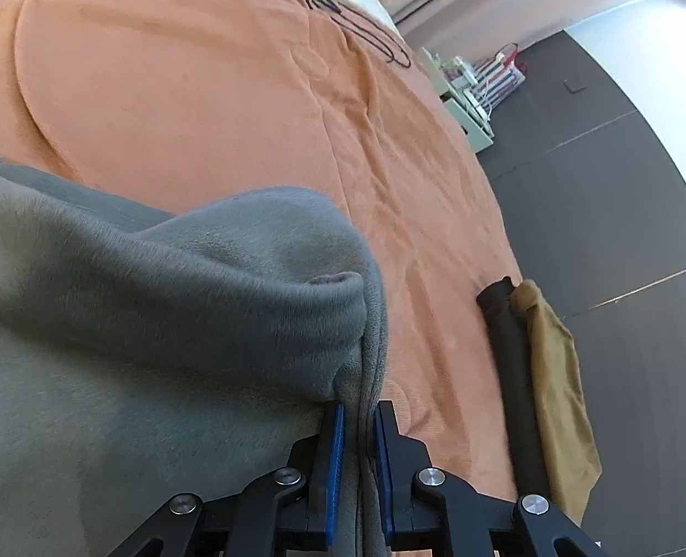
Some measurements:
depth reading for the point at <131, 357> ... 0.10 m
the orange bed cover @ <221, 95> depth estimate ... 0.24 m
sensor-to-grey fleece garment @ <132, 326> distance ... 0.10 m
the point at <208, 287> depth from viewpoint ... 0.10 m
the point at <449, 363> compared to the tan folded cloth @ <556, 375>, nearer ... the point at <449, 363>
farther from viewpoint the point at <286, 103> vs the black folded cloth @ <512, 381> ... the black folded cloth @ <512, 381>
